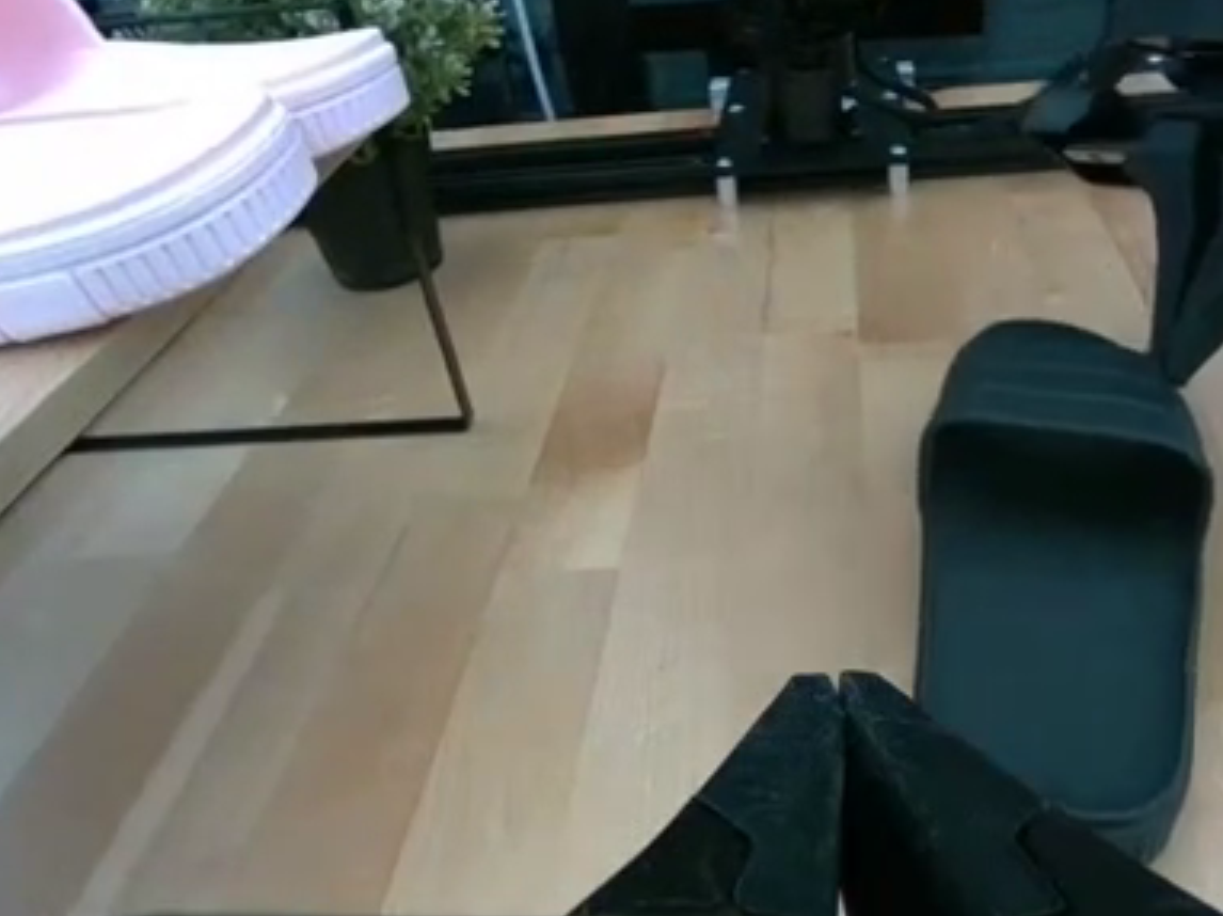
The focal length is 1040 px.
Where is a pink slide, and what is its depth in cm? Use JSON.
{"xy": [17, 56], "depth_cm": 35.5}
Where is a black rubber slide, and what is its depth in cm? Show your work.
Position in the image: (1064, 469)
Opposite edges: (923, 575), (1197, 598)
Span in pixels = sqrt((1197 - 923)^2 + (598 - 575)^2) = 275 px
Real span: about 8.8 cm
Depth = focal length * real span / span in pixels = 1040 * 8.8 / 275 = 33.3 cm
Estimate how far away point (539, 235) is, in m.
0.660
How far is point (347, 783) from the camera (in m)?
0.327
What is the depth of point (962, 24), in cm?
92.3
